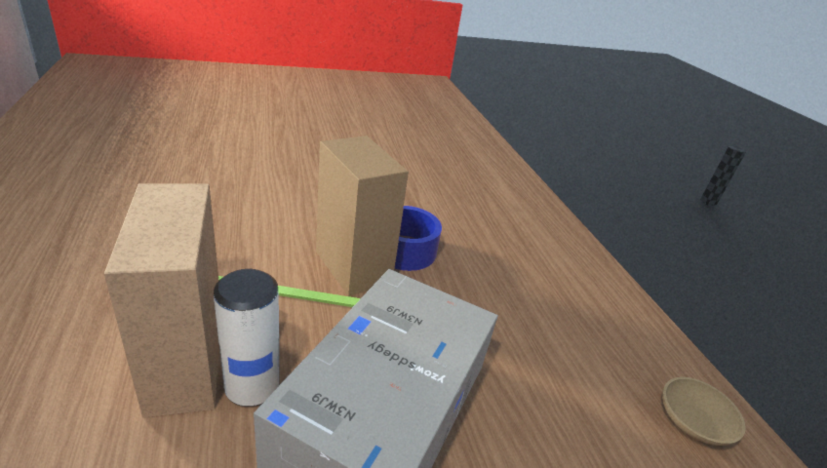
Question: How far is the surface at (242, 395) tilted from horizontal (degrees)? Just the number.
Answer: 90

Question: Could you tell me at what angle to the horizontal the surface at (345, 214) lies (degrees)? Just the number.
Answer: 90

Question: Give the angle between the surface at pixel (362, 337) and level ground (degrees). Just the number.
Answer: 0

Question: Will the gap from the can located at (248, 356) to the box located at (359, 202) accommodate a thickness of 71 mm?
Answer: yes

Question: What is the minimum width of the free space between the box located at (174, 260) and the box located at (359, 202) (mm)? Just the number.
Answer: 145

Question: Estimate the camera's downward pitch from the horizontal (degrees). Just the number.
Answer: 34

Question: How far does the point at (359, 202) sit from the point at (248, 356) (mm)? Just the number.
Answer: 203

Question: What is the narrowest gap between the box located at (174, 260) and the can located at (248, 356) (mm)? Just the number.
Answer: 8

